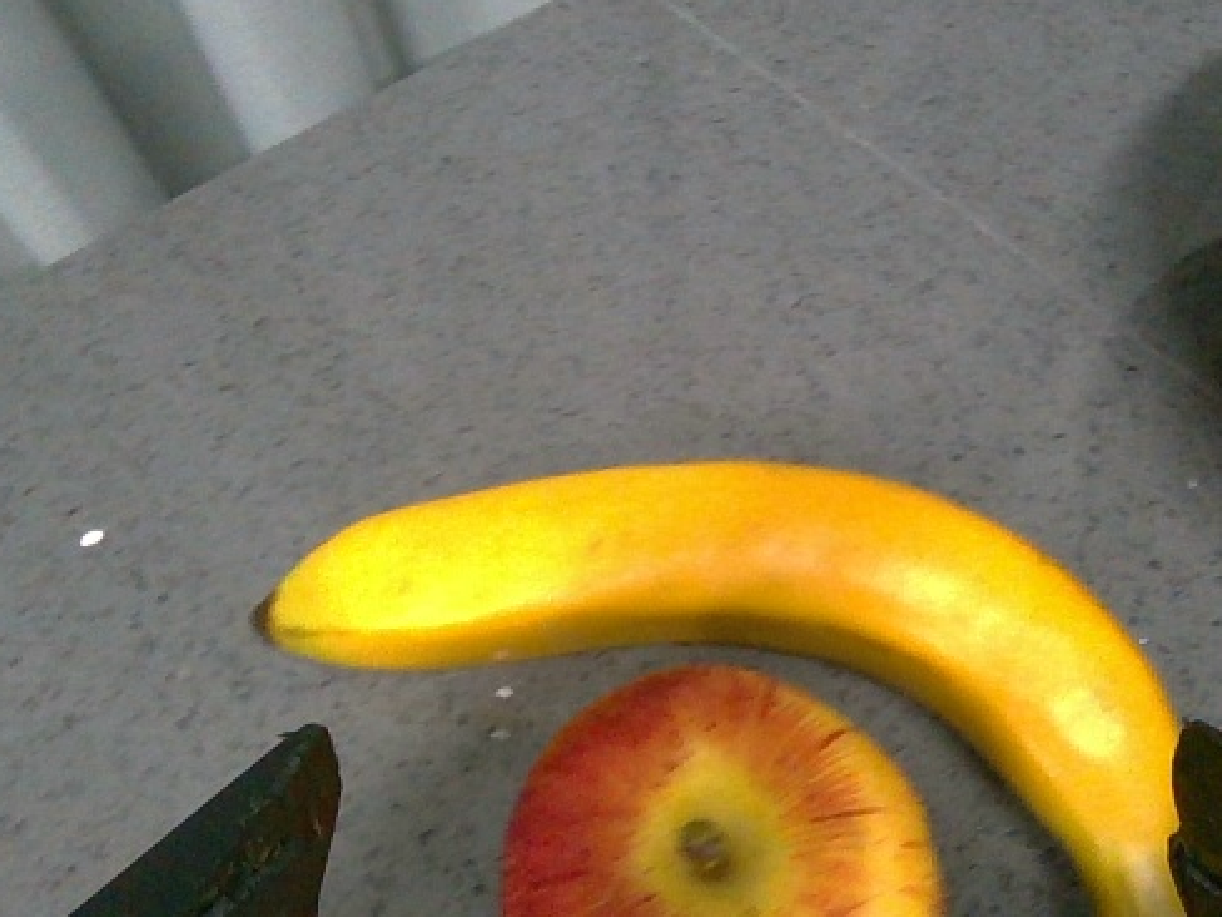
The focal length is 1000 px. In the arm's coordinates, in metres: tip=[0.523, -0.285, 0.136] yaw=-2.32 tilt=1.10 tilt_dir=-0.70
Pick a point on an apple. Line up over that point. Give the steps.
Apple: at (717, 890)
Going straight down, the gripper lands at: (734, 857)
Error right in the image ≈ -0.003 m
Error up in the image ≈ -0.004 m
Image right, in the arm's axes = (cos(yaw), sin(yaw)) = (cos(-2.32), sin(-2.32)) = (-0.681, -0.732)
Image up, in the arm's axes = (-sin(yaw), cos(yaw)) = (0.732, -0.681)
Move = error right × image right + error up × image up = -0.003 × (-0.681, -0.732) + (-0.004) × (0.732, -0.681) = (-0.001, 0.005) m
Target = tip + move = (0.523, -0.285) + (-0.001, 0.005) = (0.522, -0.280) m
Distance to move = √((-0.001)² + 0.005²) = 0.005 m
Already lined up (within 0.02 m)? 0.005 < 0.02, so yes
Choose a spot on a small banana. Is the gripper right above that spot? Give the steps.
Small banana: at (775, 575)
Going straight down, the gripper lands at: (734, 857)
Error right in the image ≈ 0.010 m
Error up in the image ≈ 0.060 m
Image right, in the arm's axes = (cos(yaw), sin(yaw)) = (cos(-2.32), sin(-2.32)) = (-0.681, -0.732)
Image up, in the arm's axes = (-sin(yaw), cos(yaw)) = (0.732, -0.681)
Move = error right × image right + error up × image up = 0.010 × (-0.681, -0.732) + 0.060 × (0.732, -0.681) = (0.037, -0.048) m
Target = tip + move = (0.523, -0.285) + (0.037, -0.048) = (0.560, -0.333) m
Distance to move = √(0.037² + (-0.048)²) = 0.061 m
Lined up (within 0.02 m)? 0.061 ≥ 0.02, so no
